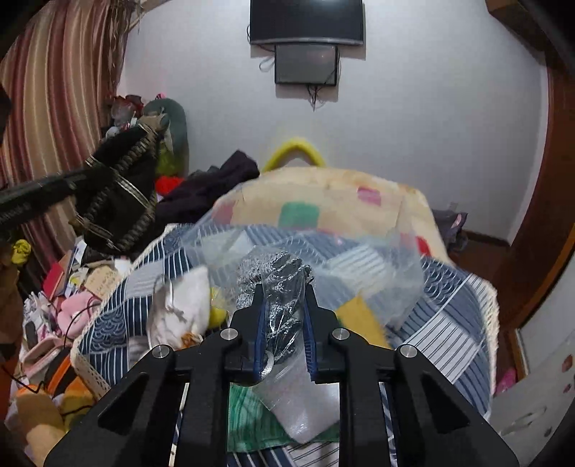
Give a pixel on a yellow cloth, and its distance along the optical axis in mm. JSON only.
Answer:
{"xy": [359, 316], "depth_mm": 164}

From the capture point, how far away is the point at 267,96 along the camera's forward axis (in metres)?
1.277

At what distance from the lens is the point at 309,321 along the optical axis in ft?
0.287

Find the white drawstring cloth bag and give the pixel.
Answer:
(183, 309)

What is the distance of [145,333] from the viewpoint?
8.63 inches

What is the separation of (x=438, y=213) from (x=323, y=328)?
1.683 metres

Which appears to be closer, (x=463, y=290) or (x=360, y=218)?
(x=463, y=290)

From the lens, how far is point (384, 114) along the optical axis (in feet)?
3.788

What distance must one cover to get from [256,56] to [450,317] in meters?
1.650

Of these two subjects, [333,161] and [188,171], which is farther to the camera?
[188,171]

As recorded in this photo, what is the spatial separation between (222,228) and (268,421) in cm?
30.8

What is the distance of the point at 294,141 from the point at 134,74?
1.672 meters

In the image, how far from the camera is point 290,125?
1.368 meters

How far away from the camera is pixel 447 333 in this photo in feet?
0.572

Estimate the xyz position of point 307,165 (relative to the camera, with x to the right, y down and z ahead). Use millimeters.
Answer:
(183, -514, 1499)

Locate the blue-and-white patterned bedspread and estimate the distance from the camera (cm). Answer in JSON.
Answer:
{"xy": [449, 323], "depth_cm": 18.3}

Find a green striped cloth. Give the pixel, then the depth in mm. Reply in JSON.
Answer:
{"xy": [248, 420], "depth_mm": 132}

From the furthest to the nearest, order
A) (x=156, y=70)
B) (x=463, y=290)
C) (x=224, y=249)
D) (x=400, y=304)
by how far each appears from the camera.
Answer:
(x=156, y=70) > (x=224, y=249) > (x=463, y=290) > (x=400, y=304)

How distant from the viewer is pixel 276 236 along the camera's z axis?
0.345 metres

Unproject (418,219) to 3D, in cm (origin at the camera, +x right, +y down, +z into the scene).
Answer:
(43.8, -6.3, 61.4)

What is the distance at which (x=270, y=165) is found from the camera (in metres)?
1.545
